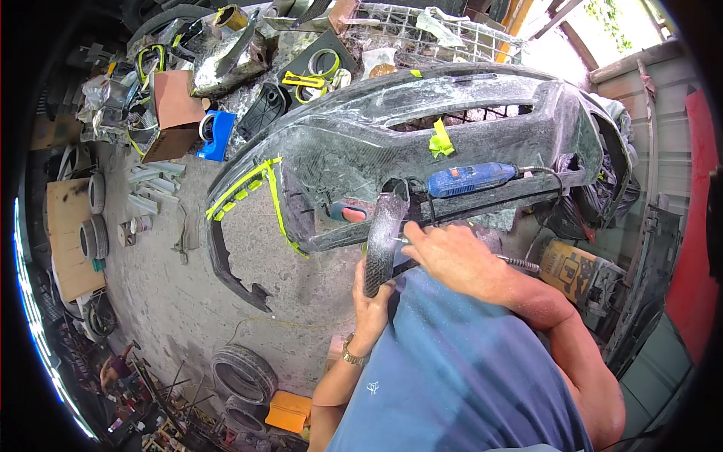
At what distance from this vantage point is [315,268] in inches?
58.34

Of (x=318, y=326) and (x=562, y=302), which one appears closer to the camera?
(x=562, y=302)

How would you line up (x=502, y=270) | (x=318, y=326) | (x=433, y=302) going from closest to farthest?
(x=502, y=270) < (x=433, y=302) < (x=318, y=326)

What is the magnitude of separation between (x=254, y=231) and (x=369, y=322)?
4.665 ft

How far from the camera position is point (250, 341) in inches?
66.46

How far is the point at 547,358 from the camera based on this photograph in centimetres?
16.6

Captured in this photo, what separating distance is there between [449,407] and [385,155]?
39.0 cm

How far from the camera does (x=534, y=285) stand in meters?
0.25

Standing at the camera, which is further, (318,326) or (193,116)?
(318,326)

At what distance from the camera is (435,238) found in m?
0.27

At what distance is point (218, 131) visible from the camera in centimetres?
54.6

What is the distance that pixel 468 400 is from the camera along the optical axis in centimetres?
16.6

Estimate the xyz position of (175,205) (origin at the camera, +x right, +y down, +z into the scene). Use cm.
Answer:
(-179.6, -17.2, 152.7)

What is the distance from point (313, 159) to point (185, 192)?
1869mm

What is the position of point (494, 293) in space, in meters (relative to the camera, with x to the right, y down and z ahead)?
(0.141, 0.080, 0.233)

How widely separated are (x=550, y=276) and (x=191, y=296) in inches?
120.68

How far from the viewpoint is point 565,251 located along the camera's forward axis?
108.2 centimetres

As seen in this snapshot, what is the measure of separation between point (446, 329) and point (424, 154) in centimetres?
29.6

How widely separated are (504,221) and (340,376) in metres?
0.52

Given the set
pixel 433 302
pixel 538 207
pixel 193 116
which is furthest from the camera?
pixel 538 207

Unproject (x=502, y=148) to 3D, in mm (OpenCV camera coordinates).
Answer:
(265, -155, 399)

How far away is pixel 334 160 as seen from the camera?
0.45 metres

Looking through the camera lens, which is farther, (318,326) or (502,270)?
(318,326)
